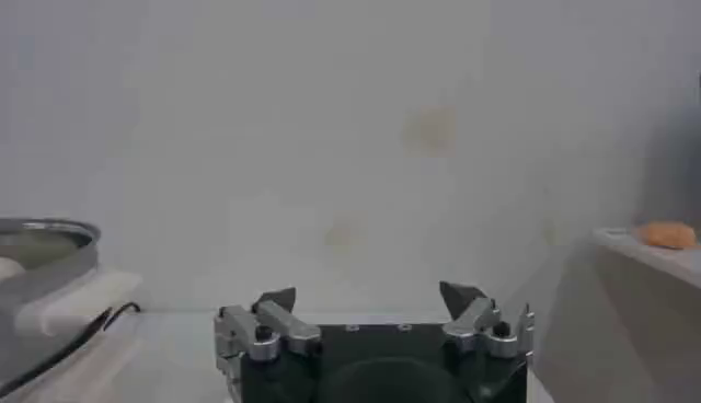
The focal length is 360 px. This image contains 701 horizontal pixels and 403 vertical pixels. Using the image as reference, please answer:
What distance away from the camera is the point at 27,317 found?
237 mm

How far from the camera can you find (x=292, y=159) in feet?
1.904

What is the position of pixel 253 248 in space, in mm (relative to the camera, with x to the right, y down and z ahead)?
(-171, 71, 612)

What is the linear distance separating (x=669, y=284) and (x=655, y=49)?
15.96 inches

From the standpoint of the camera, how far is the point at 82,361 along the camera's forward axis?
28.0 cm

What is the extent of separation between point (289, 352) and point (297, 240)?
1.609 ft

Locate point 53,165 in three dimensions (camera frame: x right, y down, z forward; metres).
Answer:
(-0.493, -0.067, 0.579)

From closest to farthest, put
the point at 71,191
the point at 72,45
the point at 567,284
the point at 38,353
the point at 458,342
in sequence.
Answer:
the point at 458,342 < the point at 38,353 < the point at 72,45 < the point at 71,191 < the point at 567,284

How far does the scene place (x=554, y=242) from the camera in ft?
2.053

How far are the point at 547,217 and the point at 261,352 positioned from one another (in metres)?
0.618

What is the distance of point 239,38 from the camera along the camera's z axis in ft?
1.766

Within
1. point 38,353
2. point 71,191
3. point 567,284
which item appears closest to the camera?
point 38,353

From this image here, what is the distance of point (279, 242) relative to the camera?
61.1cm

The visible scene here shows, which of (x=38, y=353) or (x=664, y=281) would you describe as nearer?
(x=38, y=353)

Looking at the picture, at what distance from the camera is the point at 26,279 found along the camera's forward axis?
0.790 ft

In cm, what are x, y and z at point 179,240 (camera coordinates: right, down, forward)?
(-29.8, 5.7, 60.7)

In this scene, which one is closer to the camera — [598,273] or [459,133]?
[459,133]

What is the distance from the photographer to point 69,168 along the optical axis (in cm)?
58.0

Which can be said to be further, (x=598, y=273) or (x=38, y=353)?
(x=598, y=273)

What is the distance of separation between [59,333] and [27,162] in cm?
49.5

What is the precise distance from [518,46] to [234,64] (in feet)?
1.446

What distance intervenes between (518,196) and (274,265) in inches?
17.12

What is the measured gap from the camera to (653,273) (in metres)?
0.637
